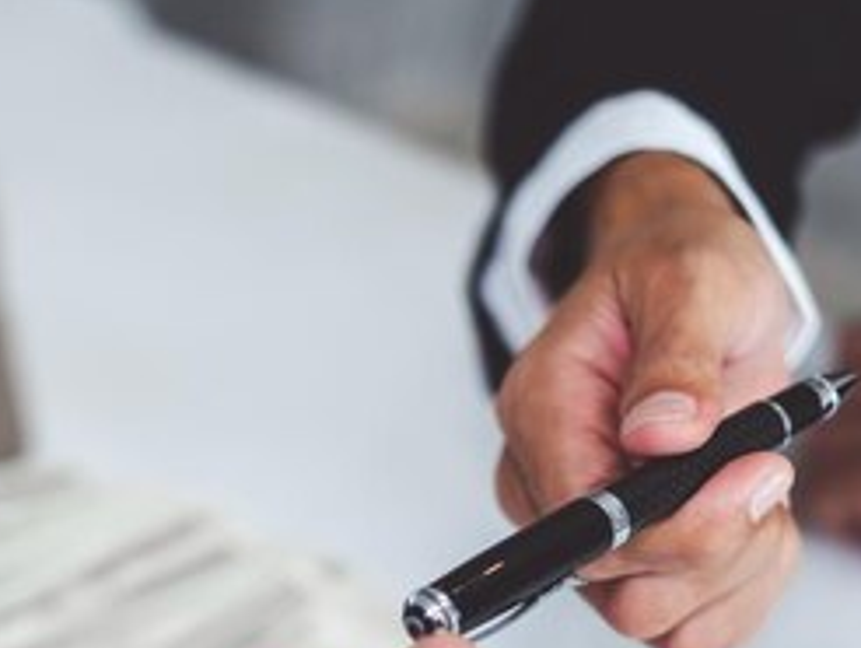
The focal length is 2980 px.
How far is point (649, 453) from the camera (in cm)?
80.3
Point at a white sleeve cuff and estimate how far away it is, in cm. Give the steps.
Position in the image: (589, 159)
Endpoints: (498, 225), (761, 201)
Size in pixels = √((761 - 498)² + (225 - 201)²) = 264 px
Actual size ≈ 8.6 cm
Depth = focal length · actual size / size in pixels = 2980 · 8.6 / 264 = 97.1 cm
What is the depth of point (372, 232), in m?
1.156
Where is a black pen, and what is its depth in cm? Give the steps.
Position in the image: (610, 516)
Endpoints: (407, 632), (852, 376)
Size in pixels = √((852 - 407)² + (632 - 376)²) = 513 px
Actual size ≈ 13.1 cm
Depth = focal length · actual size / size in pixels = 2980 · 13.1 / 513 = 76.1 cm
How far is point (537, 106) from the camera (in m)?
1.080
